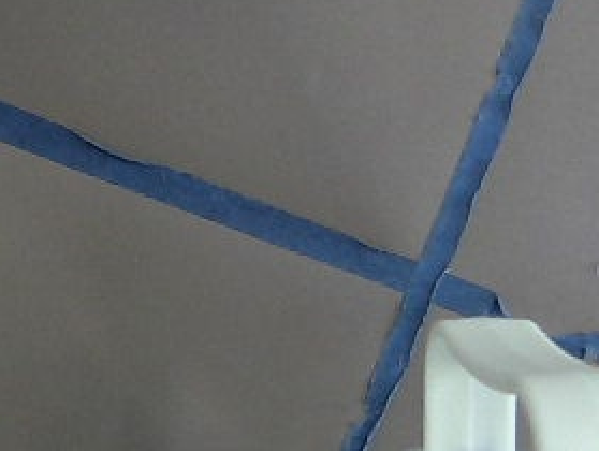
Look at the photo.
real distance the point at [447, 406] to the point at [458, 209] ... 121 millimetres
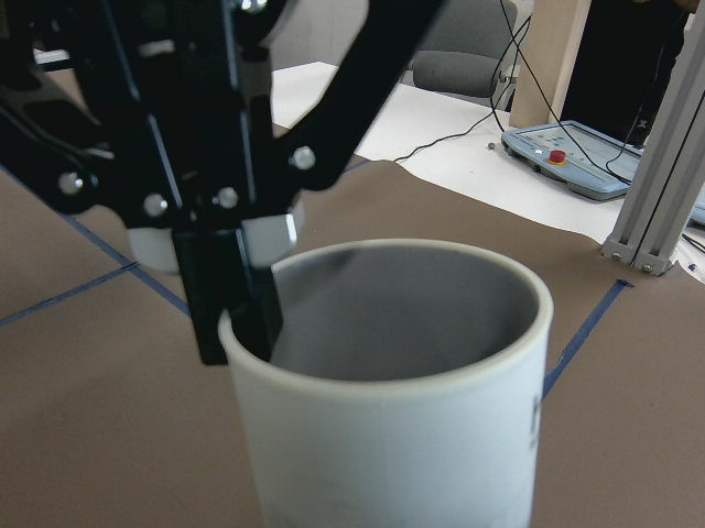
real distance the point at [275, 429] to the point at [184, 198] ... 65 millimetres
